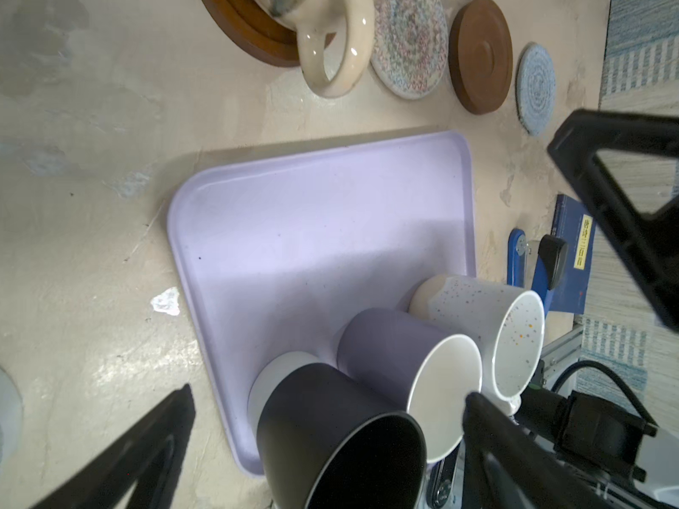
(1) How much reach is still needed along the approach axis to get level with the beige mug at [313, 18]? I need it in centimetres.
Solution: 12.7cm more.
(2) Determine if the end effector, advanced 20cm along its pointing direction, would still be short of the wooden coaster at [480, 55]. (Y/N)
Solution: Y.
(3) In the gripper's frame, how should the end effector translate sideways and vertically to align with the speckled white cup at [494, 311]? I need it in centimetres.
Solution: You'd move 13.6cm right and 6.2cm down.
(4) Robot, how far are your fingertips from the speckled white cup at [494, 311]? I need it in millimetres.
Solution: I'd put it at 194mm.
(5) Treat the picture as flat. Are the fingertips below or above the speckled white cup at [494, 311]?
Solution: The fingertips appear below the speckled white cup at [494, 311] in the picture.
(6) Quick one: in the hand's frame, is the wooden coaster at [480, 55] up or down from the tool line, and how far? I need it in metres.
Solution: It's 0.122m up.
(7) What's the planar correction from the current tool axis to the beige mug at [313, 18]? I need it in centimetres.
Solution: Go 0.9cm left and 12.2cm up.
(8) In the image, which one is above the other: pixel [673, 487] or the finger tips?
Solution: The finger tips appear above pixel [673, 487] in the image.
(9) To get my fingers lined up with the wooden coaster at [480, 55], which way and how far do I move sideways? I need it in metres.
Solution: 0.163m right, roughly.
